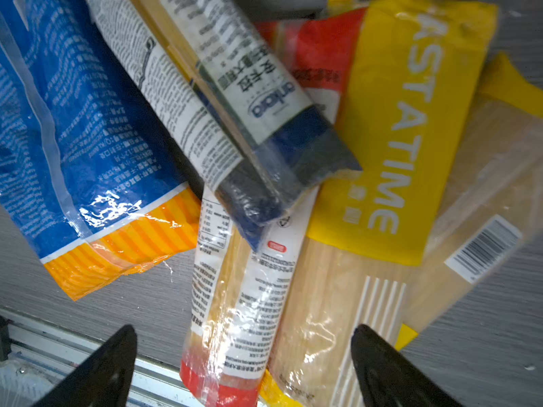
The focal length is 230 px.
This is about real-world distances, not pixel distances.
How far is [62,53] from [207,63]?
10.5 cm

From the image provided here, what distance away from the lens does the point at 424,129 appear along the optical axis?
0.135 m

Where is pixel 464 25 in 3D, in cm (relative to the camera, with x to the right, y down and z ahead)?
(9.9, -8.7, 13.2)

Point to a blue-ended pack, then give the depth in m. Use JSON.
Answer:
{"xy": [252, 116], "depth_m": 0.120}

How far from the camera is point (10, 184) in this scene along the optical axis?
6.54 inches

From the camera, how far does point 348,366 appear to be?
0.150 metres

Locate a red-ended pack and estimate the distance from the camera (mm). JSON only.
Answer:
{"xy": [234, 299], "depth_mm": 157}

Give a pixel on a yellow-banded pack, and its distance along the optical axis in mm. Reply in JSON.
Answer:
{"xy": [393, 141], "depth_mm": 137}

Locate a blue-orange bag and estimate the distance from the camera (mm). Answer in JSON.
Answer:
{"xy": [58, 123], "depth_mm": 156}

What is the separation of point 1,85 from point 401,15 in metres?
0.287

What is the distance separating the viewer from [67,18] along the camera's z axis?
0.436 feet

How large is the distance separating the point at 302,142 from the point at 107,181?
0.442ft

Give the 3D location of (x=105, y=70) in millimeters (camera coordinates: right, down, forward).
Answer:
(-118, -88, 148)

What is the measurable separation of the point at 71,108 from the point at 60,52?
0.033m

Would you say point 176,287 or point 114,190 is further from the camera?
point 176,287

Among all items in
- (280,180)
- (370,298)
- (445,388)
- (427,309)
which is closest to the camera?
(280,180)

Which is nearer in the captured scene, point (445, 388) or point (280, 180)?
point (280, 180)

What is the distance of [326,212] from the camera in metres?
0.149

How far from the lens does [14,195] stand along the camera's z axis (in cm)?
16.5

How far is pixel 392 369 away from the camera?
7.3 centimetres

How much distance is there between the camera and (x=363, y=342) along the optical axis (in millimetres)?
89
